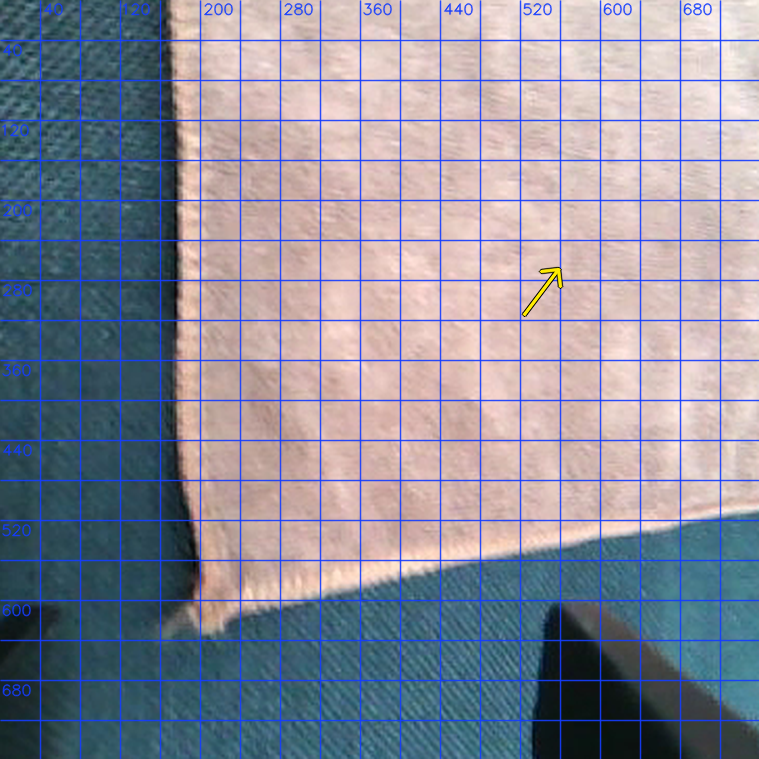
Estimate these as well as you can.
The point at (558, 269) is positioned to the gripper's right.
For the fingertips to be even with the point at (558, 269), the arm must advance 5.2 in.
